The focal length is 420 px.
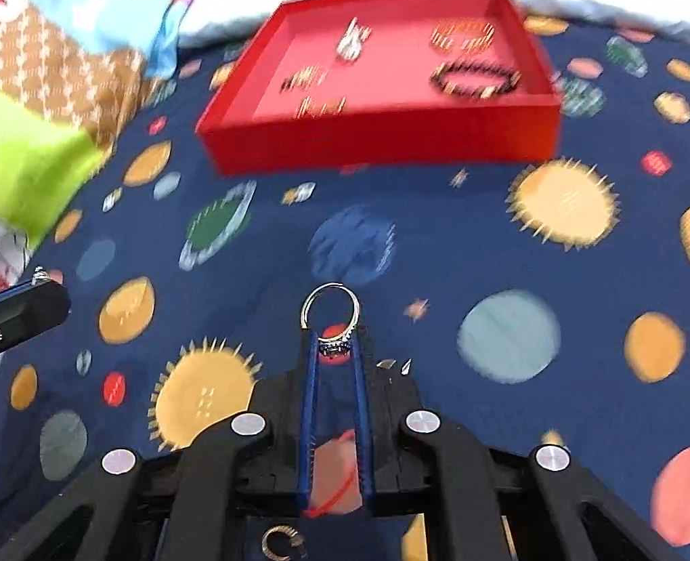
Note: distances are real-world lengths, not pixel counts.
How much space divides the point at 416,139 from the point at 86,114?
0.358m

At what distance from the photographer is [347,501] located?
170mm

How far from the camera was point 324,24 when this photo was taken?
0.396 meters

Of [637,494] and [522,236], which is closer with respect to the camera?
[637,494]

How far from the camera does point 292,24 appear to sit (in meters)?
0.399

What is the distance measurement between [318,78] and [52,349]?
0.321 metres

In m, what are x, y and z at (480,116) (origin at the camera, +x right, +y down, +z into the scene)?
(0.080, -0.094, 0.222)

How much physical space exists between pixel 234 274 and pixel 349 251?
0.072 meters

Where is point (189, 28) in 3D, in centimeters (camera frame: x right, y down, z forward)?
(-19.9, -31.7, 43.9)

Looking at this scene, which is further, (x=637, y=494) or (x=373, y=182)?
(x=373, y=182)

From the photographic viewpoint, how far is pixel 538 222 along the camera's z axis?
22.3 cm

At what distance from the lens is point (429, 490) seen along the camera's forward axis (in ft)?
0.214

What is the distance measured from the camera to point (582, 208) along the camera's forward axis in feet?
0.726

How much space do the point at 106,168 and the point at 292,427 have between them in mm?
389

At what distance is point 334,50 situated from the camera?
0.376 m

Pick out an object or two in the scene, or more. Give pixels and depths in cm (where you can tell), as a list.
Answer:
- planet-print bedsheet (570, 326): 18.8 cm
- silver ring (330, 309)
- shallow red tray (380, 147): 25.7 cm

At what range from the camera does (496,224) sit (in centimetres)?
23.0
